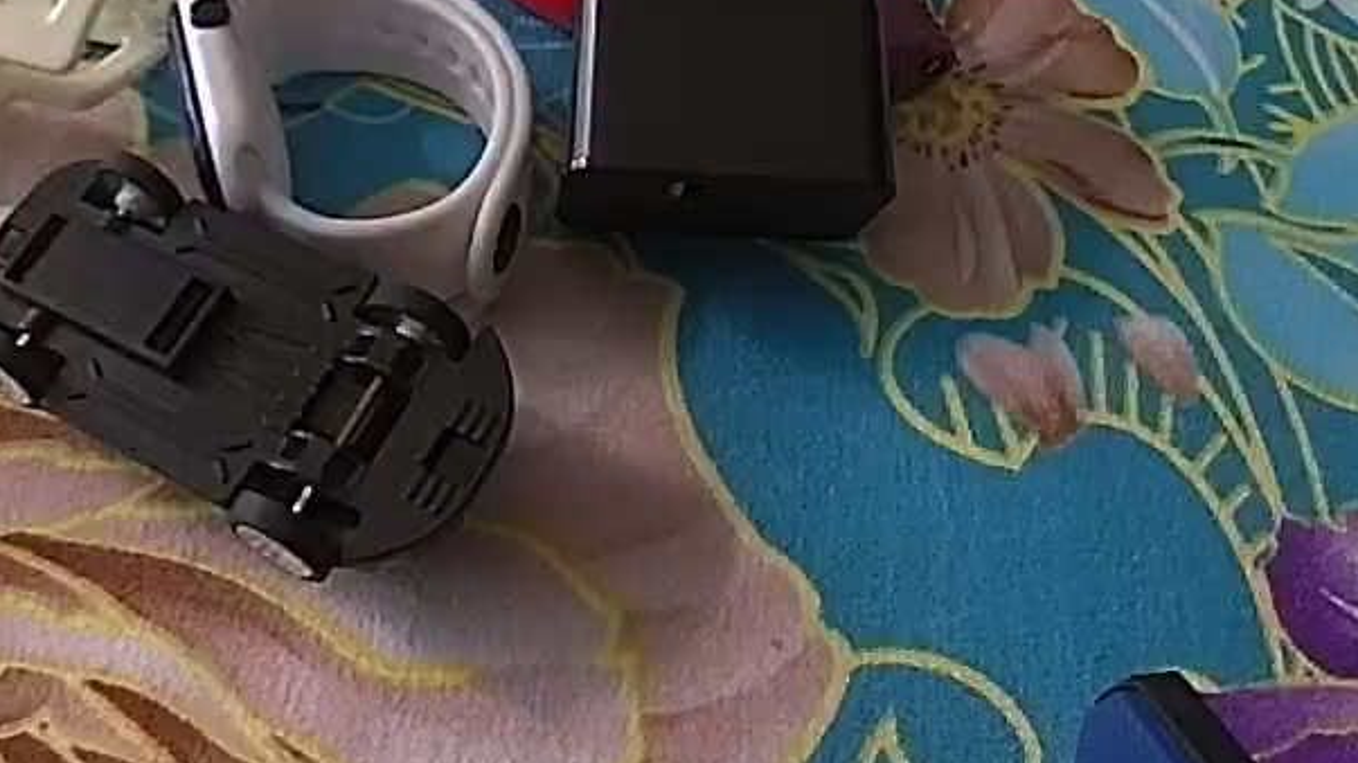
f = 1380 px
### Viewed upside down, would the black toy car seen at x=307, y=395 look lower in the photo than the white smartwatch seen at x=257, y=30?
A: yes B: no
B

### Would pulling the white smartwatch seen at x=257, y=30 to the right bring it closer to the centre of the photo?
A: yes B: no
A

